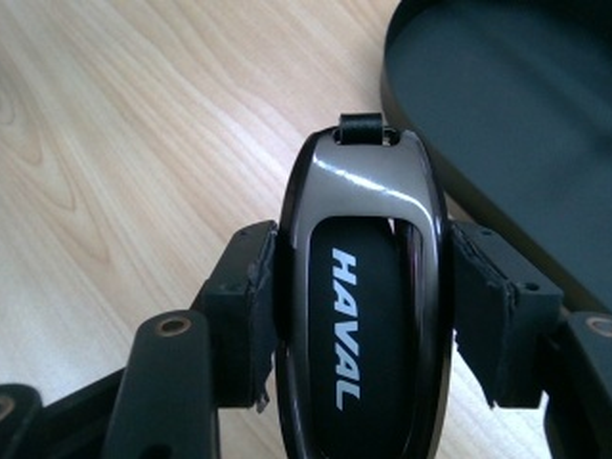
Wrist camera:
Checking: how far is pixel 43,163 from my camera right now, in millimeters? 254 millimeters
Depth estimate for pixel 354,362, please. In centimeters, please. 8.7 centimeters
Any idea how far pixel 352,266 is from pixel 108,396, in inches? 2.0 inches
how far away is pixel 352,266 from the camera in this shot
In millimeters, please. 89 millimeters
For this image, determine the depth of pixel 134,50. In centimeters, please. 27.5 centimeters
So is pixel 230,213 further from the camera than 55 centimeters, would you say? Nope
